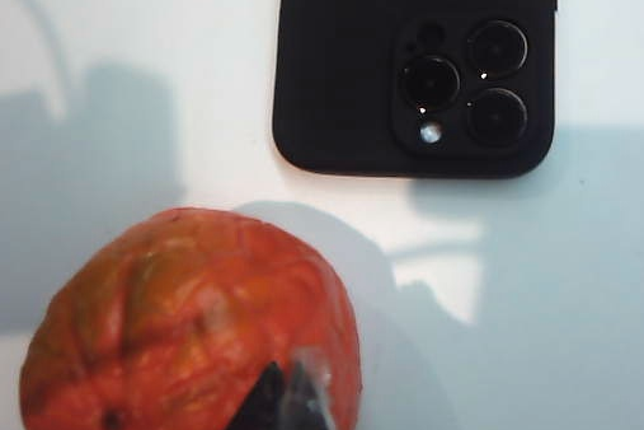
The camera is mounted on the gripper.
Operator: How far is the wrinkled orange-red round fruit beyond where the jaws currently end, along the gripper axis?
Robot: 0.8 cm
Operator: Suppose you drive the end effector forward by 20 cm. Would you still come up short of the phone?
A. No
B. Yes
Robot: A. No
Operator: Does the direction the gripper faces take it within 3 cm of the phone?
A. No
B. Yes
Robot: A. No
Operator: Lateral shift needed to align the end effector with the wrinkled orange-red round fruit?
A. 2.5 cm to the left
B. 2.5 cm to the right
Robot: A. 2.5 cm to the left
